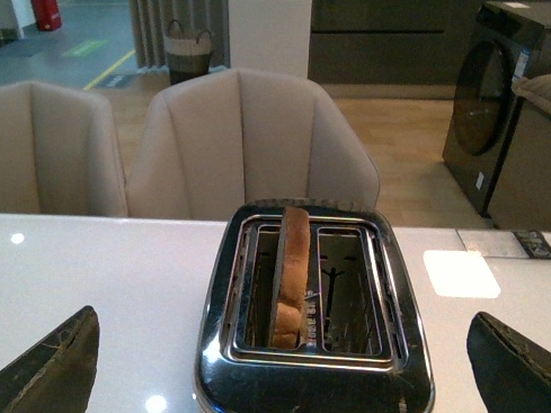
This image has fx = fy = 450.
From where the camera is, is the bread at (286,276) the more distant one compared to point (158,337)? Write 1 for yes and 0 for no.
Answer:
0
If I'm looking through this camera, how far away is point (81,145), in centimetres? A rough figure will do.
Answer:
Estimated at 84 centimetres.
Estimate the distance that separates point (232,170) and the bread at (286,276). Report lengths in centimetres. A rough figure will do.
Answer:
I'd say 64 centimetres.
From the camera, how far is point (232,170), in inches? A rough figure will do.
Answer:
Looks like 37 inches.
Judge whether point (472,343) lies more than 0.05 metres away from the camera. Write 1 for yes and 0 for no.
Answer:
1
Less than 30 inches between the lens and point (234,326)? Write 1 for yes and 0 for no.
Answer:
1
